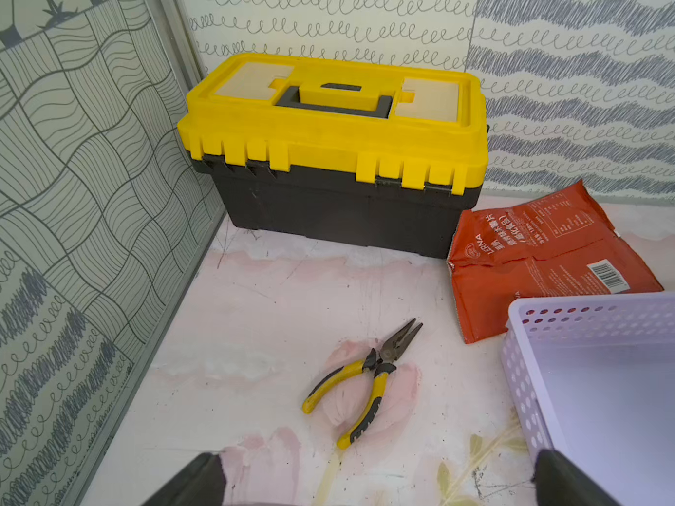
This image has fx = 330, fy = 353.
[request] If the photo were mistakenly rotated 180 degrees and then flipped left-to-right, which side of centre would the orange-red bag located at 538,248 be on, right or left?
[reply] Right.
[request] Imagine arms parked at each side of the frame. Which arm, right or left, would need to stretch less to reach the orange-red bag located at 538,248?
[reply] Right.
